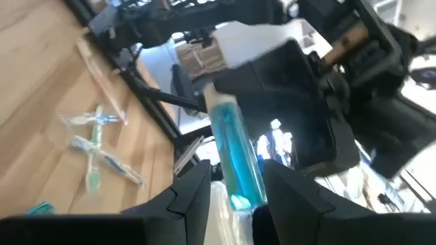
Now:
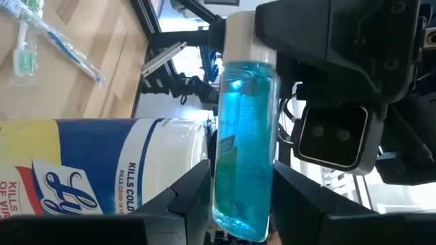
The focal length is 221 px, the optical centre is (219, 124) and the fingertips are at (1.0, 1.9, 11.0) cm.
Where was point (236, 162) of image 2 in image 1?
[234, 169]
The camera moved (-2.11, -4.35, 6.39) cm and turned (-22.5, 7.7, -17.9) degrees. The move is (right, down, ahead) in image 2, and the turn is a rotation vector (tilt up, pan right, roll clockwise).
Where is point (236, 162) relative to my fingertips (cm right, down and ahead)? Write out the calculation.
In image 1: (234, 169)
Lens distortion: small
Without the rotation = (234, 169) rotated by (22.5, -7.7, 17.9) degrees = (203, 80)
Shift in y = 80 - 162 = -82 px
Pixels from centre = 80 - 124 = -44 px
Depth = (focal length · move down - pixels from centre · move ahead) / shift = (221 · (-4.35) - (-44) · 6.39) / (-82) = (-961.35 - (-281.16)) / (-82) = -680.19 / (-82) = 8.3 cm
Right of the camera = (x - centre x) · depth / focal length = (236 - 219) · 8.3 / 221 = 0.6 cm
Down from the camera = (y - centre y) · depth / focal length = (162 - 124) · 8.3 / 221 = 1.4 cm
From the fingertips = (right, down, depth) - fingertips = (0.6, 1.4, 8.3) - (1.0, 1.9, 11.0) = (-0.4, -0.5, -2.7) cm
If I closed now, would that point be between the fingertips? maybe
